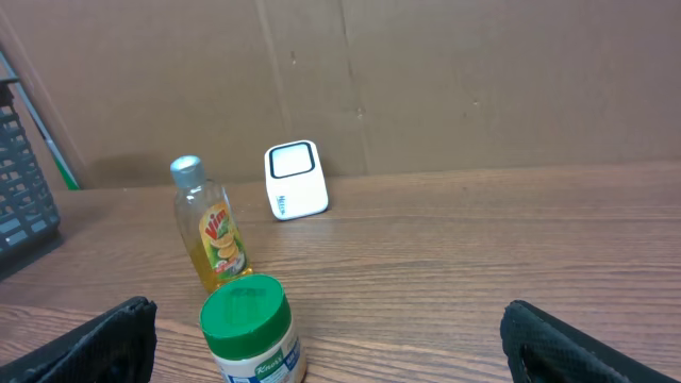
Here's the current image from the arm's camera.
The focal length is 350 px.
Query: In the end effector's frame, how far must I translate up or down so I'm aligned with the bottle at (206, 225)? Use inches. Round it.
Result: down: 5
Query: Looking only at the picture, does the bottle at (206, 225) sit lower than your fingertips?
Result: no
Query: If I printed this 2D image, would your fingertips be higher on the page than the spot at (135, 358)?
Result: yes
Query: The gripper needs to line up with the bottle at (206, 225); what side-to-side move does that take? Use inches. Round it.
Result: left: 6
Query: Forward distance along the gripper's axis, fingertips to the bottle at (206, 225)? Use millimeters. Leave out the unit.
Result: 246
